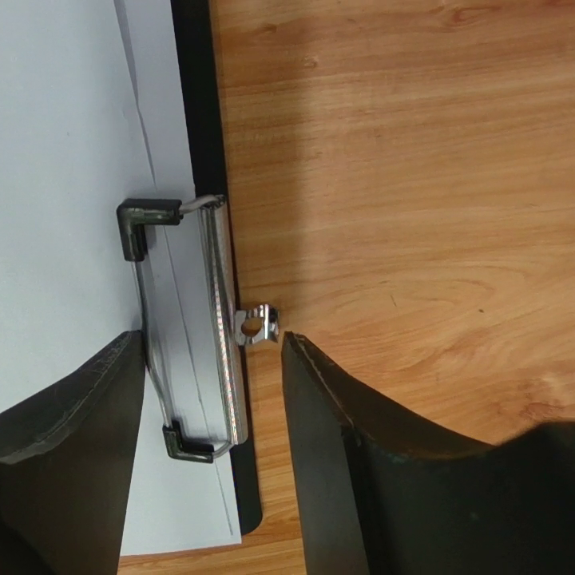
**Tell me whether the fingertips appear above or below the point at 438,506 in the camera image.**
Above

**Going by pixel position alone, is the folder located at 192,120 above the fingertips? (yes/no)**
Yes

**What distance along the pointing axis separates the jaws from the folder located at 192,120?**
2.7 centimetres

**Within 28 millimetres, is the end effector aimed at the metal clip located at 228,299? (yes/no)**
Yes

